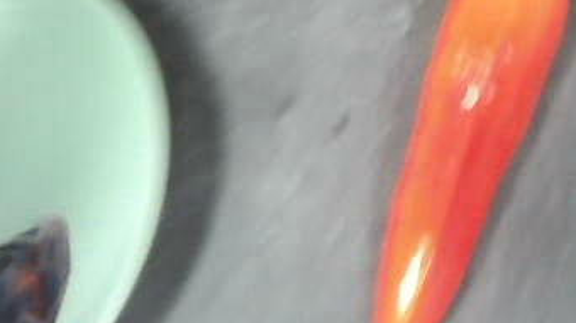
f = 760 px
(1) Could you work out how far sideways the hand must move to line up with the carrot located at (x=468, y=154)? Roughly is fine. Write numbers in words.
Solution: Right by forty-two millimetres
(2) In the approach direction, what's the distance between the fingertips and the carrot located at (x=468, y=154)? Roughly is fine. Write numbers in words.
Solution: One hundred one millimetres
